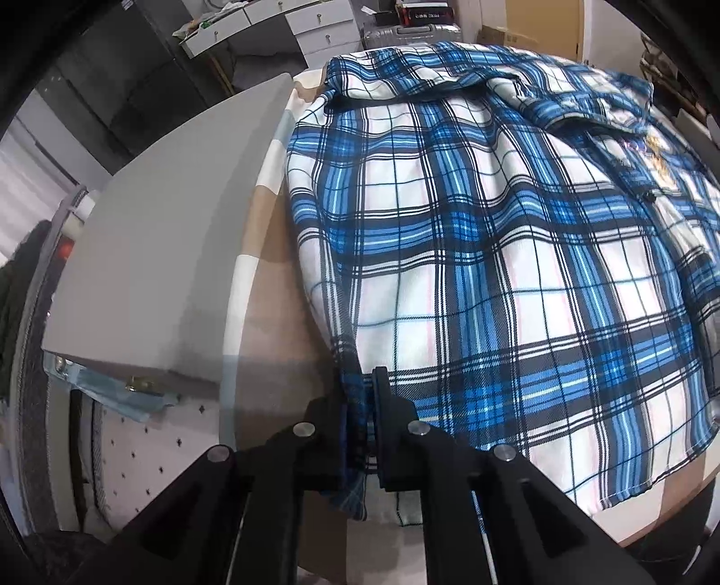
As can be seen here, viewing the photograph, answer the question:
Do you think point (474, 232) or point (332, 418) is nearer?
point (332, 418)

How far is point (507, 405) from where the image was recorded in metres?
0.10

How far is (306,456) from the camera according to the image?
0.07m

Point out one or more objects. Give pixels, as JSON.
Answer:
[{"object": "checked bed cover", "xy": [261, 225]}]

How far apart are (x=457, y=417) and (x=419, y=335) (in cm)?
4.2

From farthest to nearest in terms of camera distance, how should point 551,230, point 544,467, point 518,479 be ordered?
point 551,230, point 544,467, point 518,479

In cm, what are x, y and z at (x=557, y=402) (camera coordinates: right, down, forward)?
(9.3, 4.3, 9.6)

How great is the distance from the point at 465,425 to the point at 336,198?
14.7cm

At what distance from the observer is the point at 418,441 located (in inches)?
2.90

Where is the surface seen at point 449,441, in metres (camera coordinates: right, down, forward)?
(0.028, 0.040, 0.073)

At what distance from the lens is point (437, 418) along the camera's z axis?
0.11 metres

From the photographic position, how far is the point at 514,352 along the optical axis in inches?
4.31

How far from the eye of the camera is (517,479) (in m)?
0.05

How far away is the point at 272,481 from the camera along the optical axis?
0.190ft

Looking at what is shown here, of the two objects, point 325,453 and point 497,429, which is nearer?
point 325,453

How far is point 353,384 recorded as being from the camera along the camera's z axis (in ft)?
0.34

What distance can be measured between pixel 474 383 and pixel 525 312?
0.139ft
